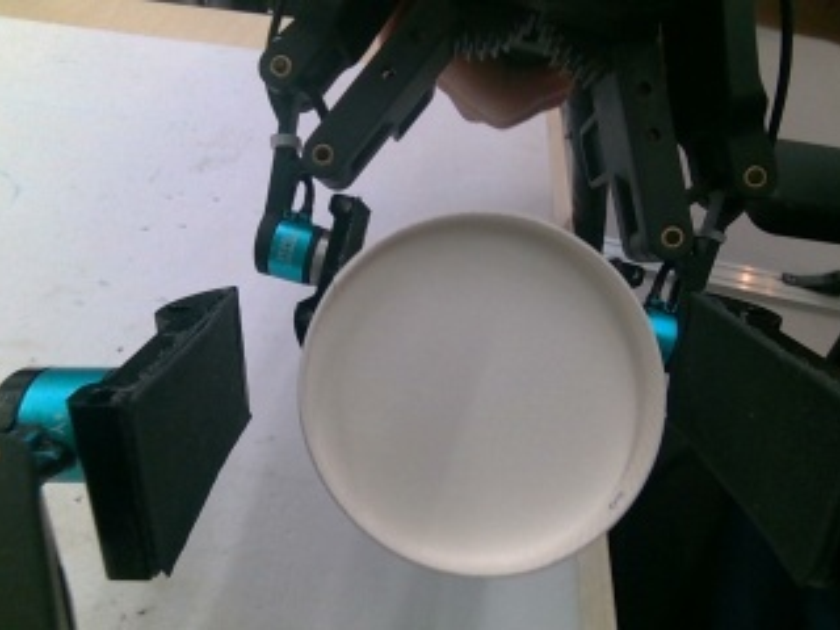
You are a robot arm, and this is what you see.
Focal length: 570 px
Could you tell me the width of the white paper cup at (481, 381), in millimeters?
52 millimeters wide.
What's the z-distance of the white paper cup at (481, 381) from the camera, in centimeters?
About 8.3 centimeters from the camera.
